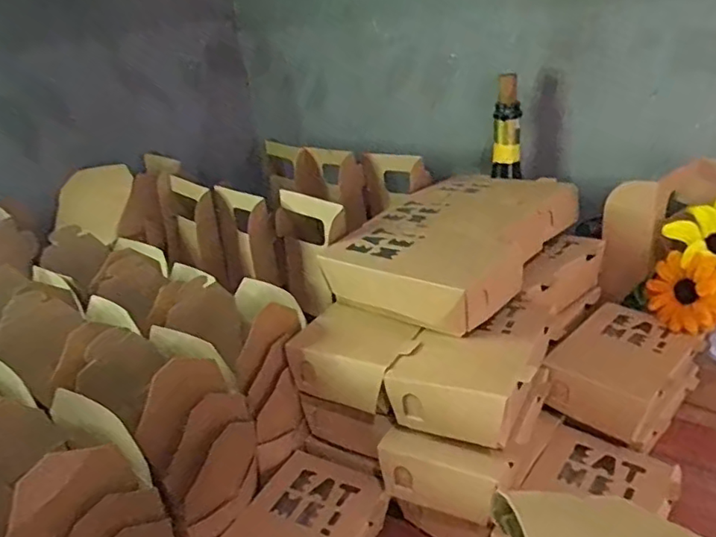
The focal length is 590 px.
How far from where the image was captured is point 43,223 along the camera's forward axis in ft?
2.122

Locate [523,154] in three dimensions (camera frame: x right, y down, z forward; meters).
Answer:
(0.202, -0.139, 0.717)

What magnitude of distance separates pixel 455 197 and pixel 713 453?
339 millimetres

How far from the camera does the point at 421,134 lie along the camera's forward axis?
84.0 cm

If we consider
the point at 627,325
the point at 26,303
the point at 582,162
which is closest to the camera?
the point at 26,303

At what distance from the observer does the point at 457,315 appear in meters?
0.434

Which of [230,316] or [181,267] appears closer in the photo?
[230,316]

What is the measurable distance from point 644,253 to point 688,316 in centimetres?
7.8

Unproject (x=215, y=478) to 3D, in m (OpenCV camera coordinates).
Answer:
(-0.101, 0.148, 0.413)

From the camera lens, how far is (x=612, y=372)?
1.604 ft

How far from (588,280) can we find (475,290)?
215mm

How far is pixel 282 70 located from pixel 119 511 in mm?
832

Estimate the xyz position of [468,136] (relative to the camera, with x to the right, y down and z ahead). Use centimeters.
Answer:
(15.3, -18.4, 81.5)

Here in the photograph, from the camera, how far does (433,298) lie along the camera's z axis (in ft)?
1.429

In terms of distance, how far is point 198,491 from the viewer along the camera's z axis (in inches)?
15.78

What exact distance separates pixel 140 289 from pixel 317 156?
1.009 feet

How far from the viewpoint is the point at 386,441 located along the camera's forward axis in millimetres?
435

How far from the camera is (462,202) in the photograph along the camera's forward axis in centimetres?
59.7

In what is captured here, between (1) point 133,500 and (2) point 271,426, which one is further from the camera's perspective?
(2) point 271,426

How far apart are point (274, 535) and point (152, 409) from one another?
14.3cm

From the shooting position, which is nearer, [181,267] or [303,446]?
[303,446]

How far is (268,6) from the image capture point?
36.74 inches

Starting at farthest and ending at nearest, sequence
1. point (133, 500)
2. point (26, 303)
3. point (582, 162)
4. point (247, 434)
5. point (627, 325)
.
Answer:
point (582, 162) > point (627, 325) > point (26, 303) > point (247, 434) > point (133, 500)
